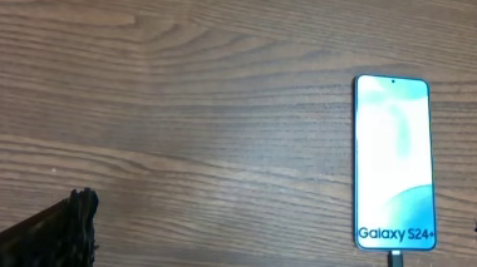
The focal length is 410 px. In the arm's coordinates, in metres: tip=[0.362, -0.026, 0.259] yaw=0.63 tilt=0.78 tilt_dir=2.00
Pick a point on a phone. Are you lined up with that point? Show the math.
Phone: pixel (396, 194)
Spot straight below the gripper: (228, 208)
Offset right in the image ~ 0.148 m
Offset up in the image ~ 0.012 m
Image right, in the arm's axes = (cos(yaw), sin(yaw)) = (cos(0.63), sin(0.63)) = (0.808, 0.589)
Image up, in the arm's axes = (-sin(yaw), cos(yaw)) = (-0.589, 0.808)
Move = offset right * image right + offset up * image up = 0.148 * (0.808, 0.589) + 0.012 * (-0.589, 0.808) = (0.113, 0.097) m
New position = tip + move = (0.362, -0.026) + (0.113, 0.097) = (0.475, 0.071) m
Distance to move = sqrt(0.113**2 + 0.097**2) = 0.149 m
Lined up (within 0.02 m)? 0.149 >= 0.02, so no
